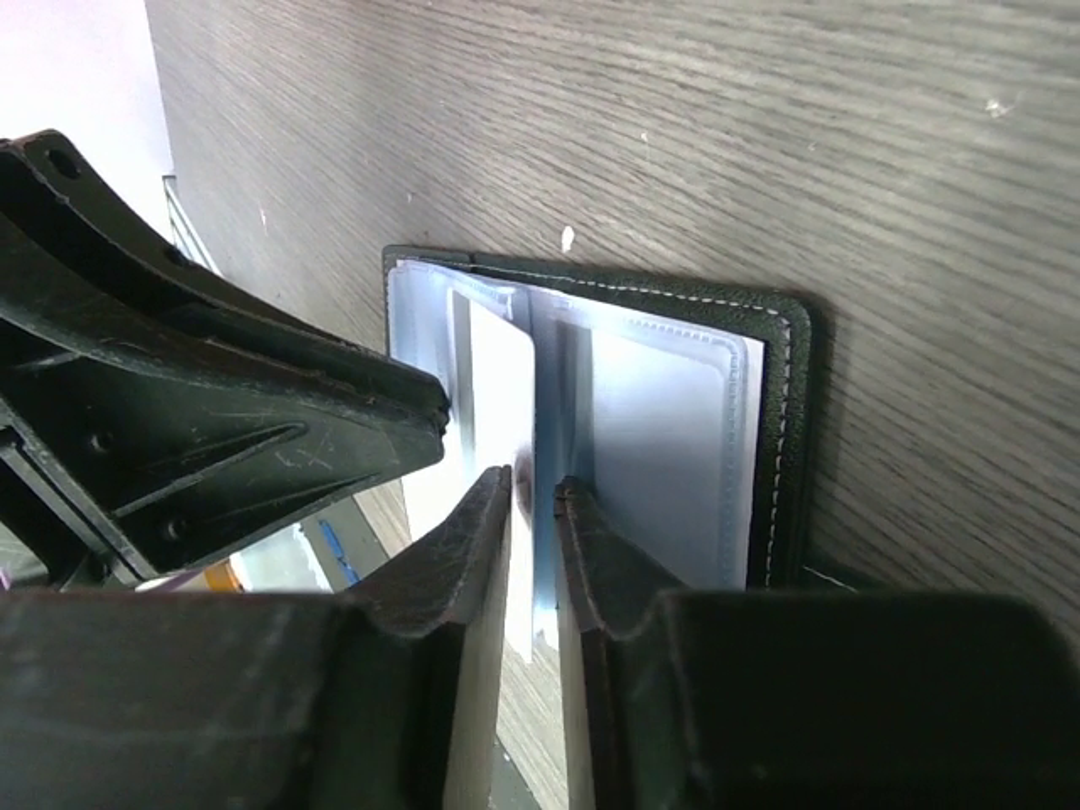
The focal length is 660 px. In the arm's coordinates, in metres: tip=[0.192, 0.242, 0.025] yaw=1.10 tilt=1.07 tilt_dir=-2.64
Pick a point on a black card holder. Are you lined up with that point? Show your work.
Black card holder: pixel (778, 319)
Going straight down, the gripper lands at: (577, 469)
Gap right in the image ≈ 0.052 m
Gap up in the image ≈ 0.047 m
Image right, in the arm's axes = (cos(yaw), sin(yaw)) = (cos(1.10), sin(1.10)) = (0.454, 0.891)
Image up, in the arm's axes = (-sin(yaw), cos(yaw)) = (-0.891, 0.454)
Move = gap right × image right + gap up × image up = 0.052 × (0.454, 0.891) + 0.047 × (-0.891, 0.454) = (-0.018, 0.068) m
New position = tip + move = (0.192, 0.242) + (-0.018, 0.068) = (0.174, 0.310) m
Distance to move = √((-0.018)² + 0.068²) = 0.070 m
Lined up (within 0.02 m)? 0.070 ≥ 0.02, so no
